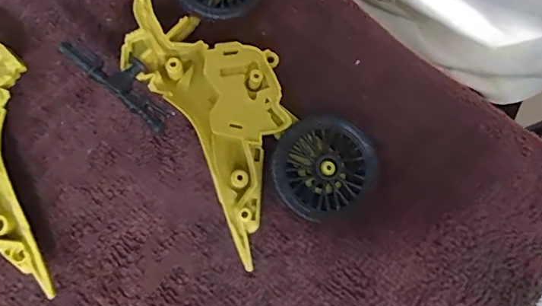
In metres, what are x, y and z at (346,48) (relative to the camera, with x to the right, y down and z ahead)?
(0.030, -0.042, 0.180)

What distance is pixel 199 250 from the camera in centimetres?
16.9

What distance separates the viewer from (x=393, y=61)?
0.180 meters

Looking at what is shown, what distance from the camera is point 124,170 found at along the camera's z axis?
0.563ft

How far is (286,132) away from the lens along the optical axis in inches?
6.56

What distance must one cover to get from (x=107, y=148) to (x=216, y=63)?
52mm

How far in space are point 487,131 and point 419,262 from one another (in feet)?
0.193

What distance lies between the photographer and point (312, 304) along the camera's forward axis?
16.6 centimetres

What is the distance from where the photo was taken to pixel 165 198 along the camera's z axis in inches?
6.74

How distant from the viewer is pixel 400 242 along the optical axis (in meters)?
0.170

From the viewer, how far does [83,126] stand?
0.175 meters

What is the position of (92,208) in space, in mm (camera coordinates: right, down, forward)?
(-65, 20, 170)

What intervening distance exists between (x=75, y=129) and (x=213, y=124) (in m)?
0.055

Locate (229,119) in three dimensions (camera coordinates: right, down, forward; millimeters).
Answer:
(-15, -12, 166)

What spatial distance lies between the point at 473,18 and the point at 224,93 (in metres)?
0.166

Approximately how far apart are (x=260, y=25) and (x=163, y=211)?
8.1cm

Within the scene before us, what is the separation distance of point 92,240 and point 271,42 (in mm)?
100

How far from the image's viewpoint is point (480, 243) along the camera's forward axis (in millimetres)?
169
